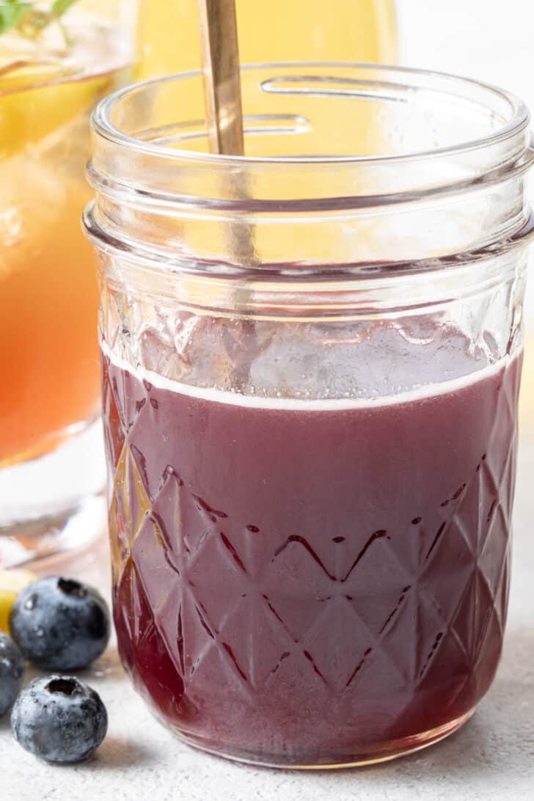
[INFO] depth at the purple liquid @ <311, 560>: 30.9cm.
[INFO] camera-nearest of the surface at <22, 555> and the foam on liquid @ <302, 401>: The foam on liquid @ <302, 401>.
[INFO] depth to the blueberry @ <60, 624>: 34.9cm.
[INFO] the jar base @ <343, 763> depth: 31.9cm.
